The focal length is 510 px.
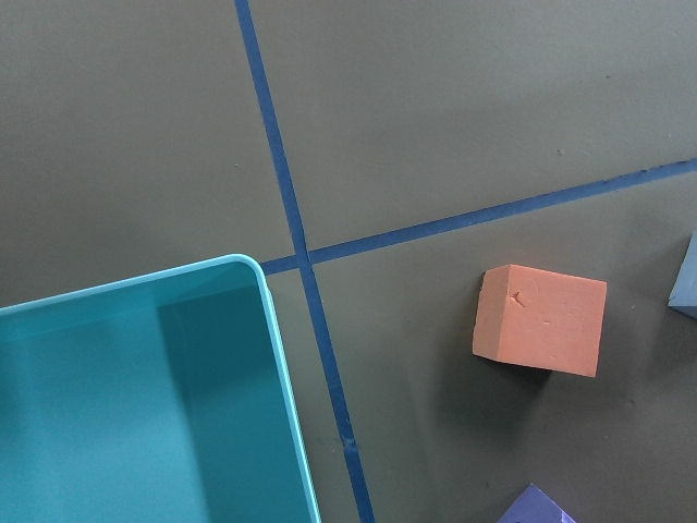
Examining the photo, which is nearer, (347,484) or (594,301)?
(594,301)

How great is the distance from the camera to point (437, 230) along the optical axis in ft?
1.23

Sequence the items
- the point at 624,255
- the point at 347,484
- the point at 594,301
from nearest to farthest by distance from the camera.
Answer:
1. the point at 594,301
2. the point at 347,484
3. the point at 624,255

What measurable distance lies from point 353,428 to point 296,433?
108mm

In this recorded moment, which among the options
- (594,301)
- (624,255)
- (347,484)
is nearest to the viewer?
(594,301)

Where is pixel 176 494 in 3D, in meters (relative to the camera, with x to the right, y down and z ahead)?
(-0.118, 0.158, 0.348)

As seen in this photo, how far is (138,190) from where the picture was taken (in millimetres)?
365

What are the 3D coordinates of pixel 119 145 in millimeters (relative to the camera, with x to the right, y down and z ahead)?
(-166, -86, 367)

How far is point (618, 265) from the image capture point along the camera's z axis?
0.38 m

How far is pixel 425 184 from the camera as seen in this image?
376mm

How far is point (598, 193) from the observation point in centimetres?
38.2

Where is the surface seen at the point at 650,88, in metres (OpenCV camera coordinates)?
(0.233, -0.136, 0.390)

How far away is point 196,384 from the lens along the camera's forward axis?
354 mm

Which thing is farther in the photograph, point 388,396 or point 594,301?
point 388,396

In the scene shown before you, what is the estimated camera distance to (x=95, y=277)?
0.36 meters

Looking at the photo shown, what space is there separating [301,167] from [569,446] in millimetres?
281

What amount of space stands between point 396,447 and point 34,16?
411 millimetres

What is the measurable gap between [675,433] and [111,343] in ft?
1.35

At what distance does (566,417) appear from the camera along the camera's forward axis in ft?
1.21

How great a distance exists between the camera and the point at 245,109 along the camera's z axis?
1.225 feet

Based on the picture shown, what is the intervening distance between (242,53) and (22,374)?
276 mm

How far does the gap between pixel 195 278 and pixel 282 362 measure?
0.238 feet

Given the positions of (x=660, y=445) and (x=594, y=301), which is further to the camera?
(x=660, y=445)
